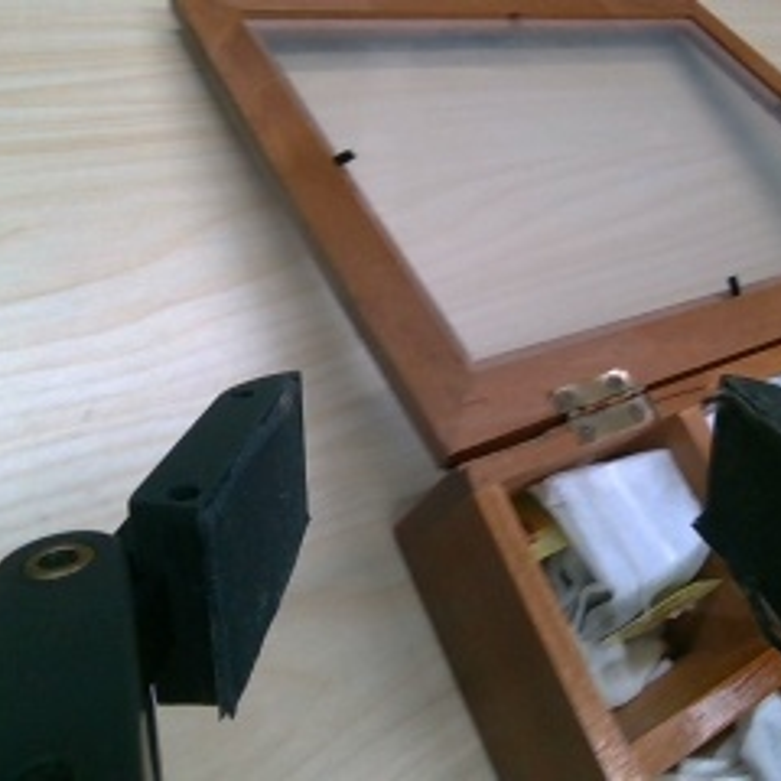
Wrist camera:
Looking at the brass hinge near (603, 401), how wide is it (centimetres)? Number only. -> 1.5
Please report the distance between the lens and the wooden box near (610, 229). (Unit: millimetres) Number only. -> 276
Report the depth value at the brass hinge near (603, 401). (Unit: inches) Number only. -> 6.6
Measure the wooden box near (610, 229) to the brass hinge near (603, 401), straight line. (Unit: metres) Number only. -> 0.128
